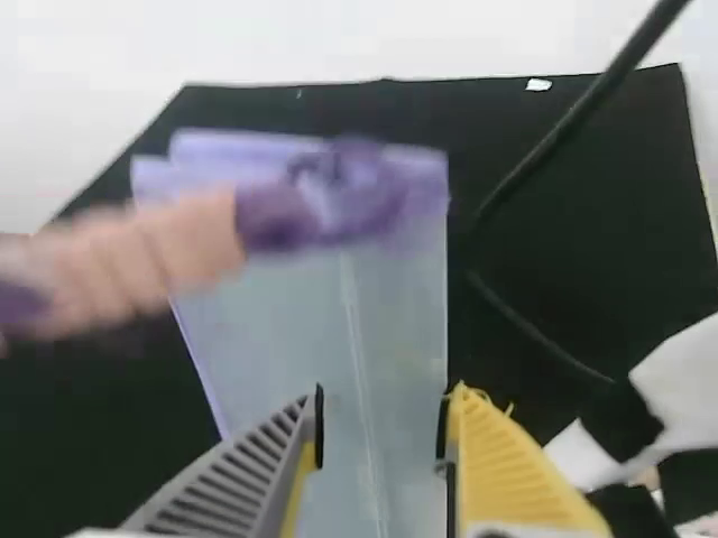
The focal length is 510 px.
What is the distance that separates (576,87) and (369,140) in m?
0.18

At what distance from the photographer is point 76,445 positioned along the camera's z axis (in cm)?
32.3

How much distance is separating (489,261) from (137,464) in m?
0.26

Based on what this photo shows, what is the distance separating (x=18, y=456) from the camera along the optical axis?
32.6 centimetres

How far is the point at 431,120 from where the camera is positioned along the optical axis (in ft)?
1.45

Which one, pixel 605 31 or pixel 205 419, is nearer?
pixel 205 419

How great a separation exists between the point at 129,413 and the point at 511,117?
364 mm

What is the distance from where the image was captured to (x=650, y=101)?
40.2cm

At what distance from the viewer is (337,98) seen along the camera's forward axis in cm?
49.2

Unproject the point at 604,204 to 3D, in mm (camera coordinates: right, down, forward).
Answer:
(177, -41, 353)

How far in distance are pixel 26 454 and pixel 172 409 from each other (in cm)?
9.8

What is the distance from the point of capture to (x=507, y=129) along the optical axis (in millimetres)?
416

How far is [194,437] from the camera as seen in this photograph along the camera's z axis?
12.24 inches

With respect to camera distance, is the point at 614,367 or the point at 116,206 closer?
the point at 614,367

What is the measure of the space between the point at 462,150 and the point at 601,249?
13.5 cm

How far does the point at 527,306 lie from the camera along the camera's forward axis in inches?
12.40

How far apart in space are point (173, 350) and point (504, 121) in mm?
314

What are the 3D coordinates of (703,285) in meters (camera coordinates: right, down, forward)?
(0.212, 0.013, 0.304)

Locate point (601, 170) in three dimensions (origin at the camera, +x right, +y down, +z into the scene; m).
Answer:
(0.184, -0.067, 0.370)

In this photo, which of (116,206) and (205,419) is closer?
(205,419)

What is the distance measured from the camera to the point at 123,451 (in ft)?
1.03
